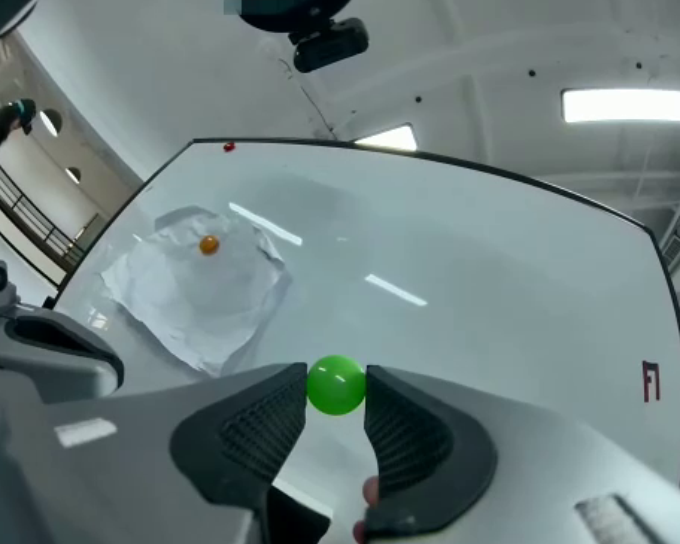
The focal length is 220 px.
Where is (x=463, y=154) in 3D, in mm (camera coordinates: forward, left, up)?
(2101, -1365, 1276)

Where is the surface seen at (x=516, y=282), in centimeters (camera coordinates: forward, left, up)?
(23.7, -21.8, -1.6)

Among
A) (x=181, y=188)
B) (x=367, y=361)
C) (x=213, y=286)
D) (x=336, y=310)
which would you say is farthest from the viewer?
(x=181, y=188)

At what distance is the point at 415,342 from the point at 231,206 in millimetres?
351

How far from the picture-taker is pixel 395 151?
1.282 ft

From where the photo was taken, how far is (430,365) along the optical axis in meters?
0.207

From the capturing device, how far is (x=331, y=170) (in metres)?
0.375

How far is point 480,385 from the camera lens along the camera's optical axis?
7.51 inches

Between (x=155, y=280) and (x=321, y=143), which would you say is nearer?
(x=155, y=280)

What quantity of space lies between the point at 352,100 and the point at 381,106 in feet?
1.041

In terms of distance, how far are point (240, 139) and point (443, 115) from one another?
7.419 feet

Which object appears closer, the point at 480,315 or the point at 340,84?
the point at 480,315

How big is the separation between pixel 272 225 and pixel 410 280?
0.210 m

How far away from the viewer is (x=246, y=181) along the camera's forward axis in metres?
0.390

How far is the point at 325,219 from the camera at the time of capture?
31.6 centimetres

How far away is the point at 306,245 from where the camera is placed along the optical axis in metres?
0.296

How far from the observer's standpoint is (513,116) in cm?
153.9

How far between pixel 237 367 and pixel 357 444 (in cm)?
14.3

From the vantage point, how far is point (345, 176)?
14.25 inches

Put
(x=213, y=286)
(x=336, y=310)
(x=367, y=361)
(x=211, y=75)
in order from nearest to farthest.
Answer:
(x=367, y=361)
(x=336, y=310)
(x=213, y=286)
(x=211, y=75)

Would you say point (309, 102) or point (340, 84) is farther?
point (340, 84)

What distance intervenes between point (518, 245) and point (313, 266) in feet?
0.921

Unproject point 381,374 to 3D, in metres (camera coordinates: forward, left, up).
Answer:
(0.104, -0.020, -0.050)
